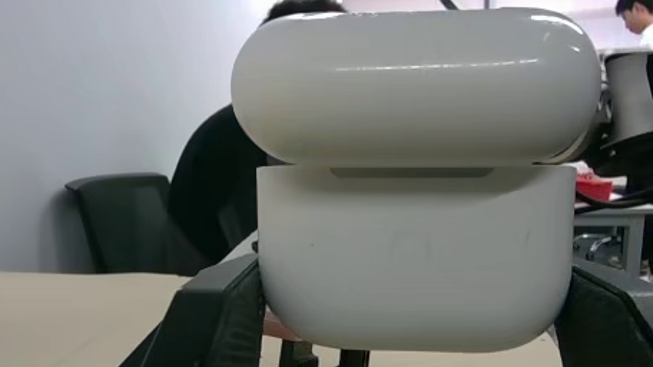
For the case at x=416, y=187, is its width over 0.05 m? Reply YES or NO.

NO

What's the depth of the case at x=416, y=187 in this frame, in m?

It's about 0.086 m away.

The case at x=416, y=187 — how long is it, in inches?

Approximately 2.0 in.

